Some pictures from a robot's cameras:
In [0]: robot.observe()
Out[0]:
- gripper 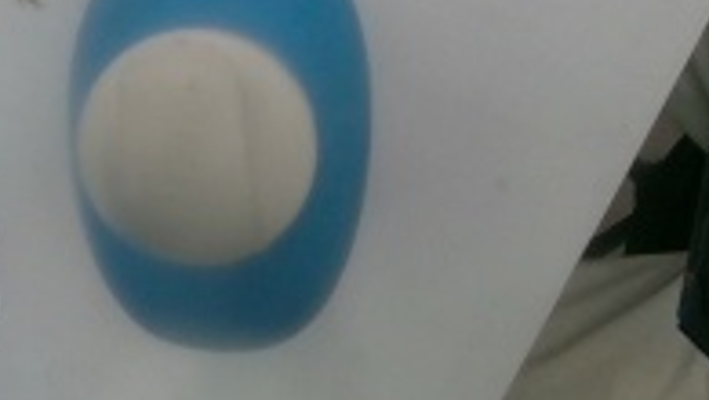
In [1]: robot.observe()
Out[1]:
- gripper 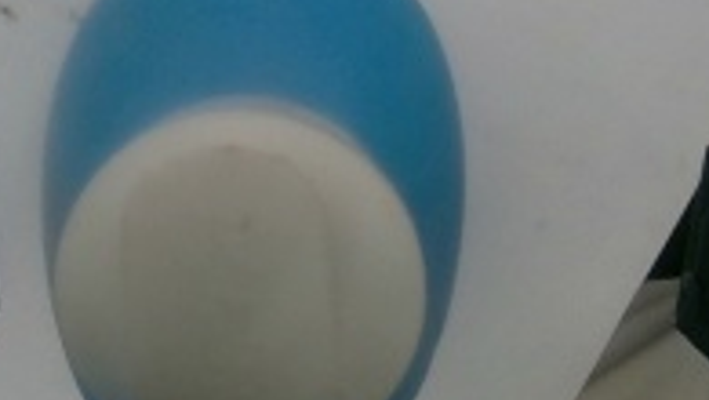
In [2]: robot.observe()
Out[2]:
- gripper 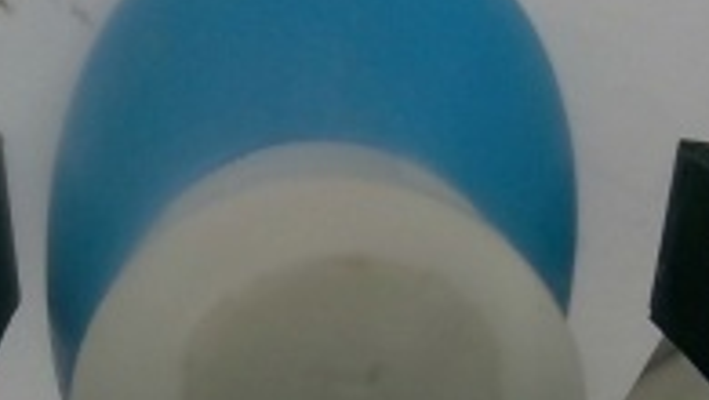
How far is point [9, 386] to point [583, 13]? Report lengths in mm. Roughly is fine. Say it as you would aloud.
Two hundred twelve millimetres.
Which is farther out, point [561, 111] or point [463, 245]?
Point [561, 111].
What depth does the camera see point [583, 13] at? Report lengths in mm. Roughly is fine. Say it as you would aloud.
Two hundred thirty-four millimetres.
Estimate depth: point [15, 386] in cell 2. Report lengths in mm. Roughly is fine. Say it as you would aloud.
Two hundred forty-nine millimetres.
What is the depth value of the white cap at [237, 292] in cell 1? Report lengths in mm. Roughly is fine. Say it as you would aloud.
Fifty-nine millimetres.
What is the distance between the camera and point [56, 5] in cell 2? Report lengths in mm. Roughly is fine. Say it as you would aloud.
Two hundred seventeen millimetres.
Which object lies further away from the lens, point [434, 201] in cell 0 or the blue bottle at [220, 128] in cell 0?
Point [434, 201] in cell 0.
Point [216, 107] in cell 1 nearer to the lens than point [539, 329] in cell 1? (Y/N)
Y.
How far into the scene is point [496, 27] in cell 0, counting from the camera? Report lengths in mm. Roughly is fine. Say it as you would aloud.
Two hundred ninety-one millimetres.
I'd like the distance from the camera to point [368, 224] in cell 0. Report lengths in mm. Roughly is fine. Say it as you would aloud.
Three hundred six millimetres.
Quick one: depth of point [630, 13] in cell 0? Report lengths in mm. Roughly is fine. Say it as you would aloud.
Two hundred ninety-three millimetres.
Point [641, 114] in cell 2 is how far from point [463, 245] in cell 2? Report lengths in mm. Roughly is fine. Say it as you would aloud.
Two hundred seventeen millimetres.
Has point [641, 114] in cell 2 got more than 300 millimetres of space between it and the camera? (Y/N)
N.
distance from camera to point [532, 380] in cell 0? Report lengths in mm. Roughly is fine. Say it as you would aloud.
Four hundred seventy-five millimetres.
